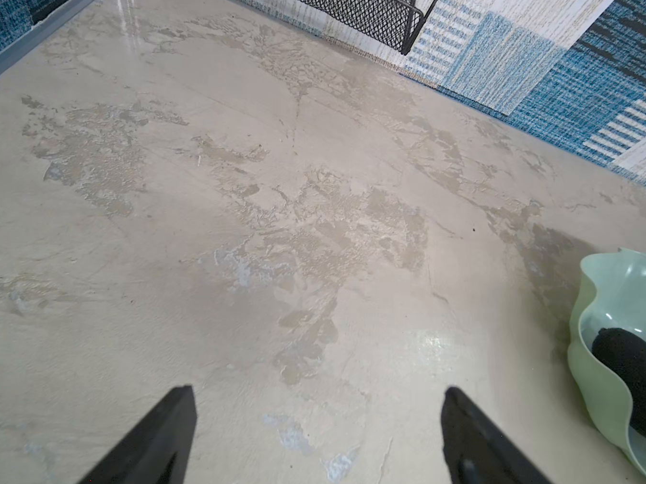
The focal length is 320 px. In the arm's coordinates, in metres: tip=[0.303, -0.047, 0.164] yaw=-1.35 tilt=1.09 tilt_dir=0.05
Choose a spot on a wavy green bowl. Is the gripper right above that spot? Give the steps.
Wavy green bowl: pixel (638, 297)
Where the gripper would land: (244, 439)
Offset right in the image ≈ 0.399 m
Offset up in the image ≈ 0.119 m
Image right, in the arm's axes = (cos(yaw), sin(yaw)) = (cos(-1.35), sin(-1.35)) = (0.219, -0.976)
Image up, in the arm's axes = (-sin(yaw), cos(yaw)) = (0.976, 0.219)
Move = offset right · image right + offset up · image up = 0.399 · (0.219, -0.976) + 0.119 · (0.976, 0.219) = (0.204, -0.363) m
Target = tip + move = (0.303, -0.047) + (0.204, -0.363) = (0.507, -0.410) m
Distance to move = √(0.204² + (-0.363)²) = 0.416 m
Lined up (within 0.02 m)? 0.416 ≥ 0.02, so no
